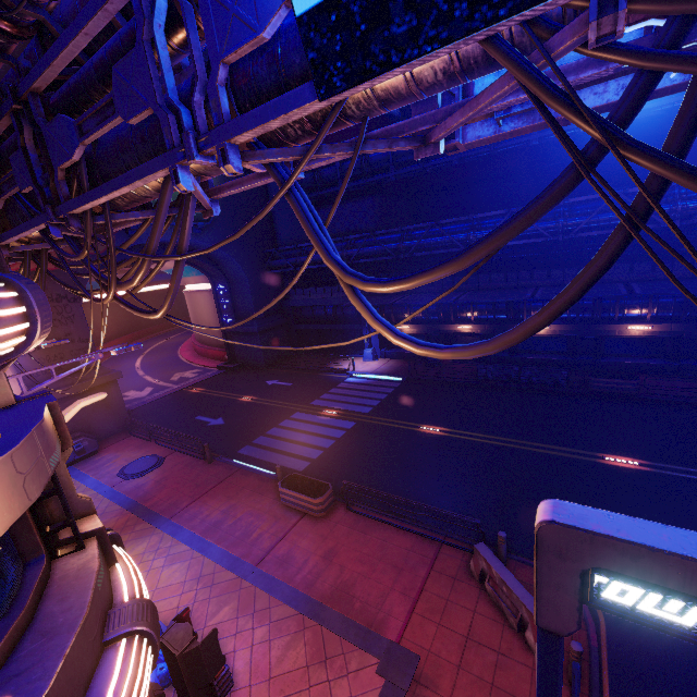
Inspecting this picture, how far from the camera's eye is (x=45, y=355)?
780 inches

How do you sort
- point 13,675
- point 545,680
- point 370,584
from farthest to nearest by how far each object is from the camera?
point 370,584, point 13,675, point 545,680

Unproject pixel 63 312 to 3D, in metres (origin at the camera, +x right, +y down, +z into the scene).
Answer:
(-16.71, -2.14, 20.45)

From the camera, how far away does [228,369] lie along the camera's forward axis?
112 feet

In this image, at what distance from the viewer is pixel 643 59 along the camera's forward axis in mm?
2602

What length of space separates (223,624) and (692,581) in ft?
36.3

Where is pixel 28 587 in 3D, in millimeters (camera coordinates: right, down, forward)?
(-4016, 3004, 4379)

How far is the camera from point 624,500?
1210 centimetres

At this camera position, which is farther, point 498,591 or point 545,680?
point 498,591

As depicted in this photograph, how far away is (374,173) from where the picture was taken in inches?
1243

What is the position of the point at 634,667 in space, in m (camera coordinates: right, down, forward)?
(6.23, 6.94, 7.59)

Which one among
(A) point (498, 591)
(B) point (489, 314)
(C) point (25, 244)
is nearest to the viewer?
(A) point (498, 591)

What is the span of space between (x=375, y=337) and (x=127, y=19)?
25.7 meters

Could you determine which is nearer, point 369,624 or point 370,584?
point 369,624

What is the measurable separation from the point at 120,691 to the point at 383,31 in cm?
737

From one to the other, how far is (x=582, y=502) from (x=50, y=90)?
19308 mm

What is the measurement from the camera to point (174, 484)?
16266mm

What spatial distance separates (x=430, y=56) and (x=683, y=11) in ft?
5.56

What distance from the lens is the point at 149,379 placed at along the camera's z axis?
34875mm

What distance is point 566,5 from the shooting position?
2.66m

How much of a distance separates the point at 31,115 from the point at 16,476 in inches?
289

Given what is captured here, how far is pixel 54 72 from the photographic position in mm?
6082

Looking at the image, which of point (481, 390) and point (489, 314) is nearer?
point (481, 390)
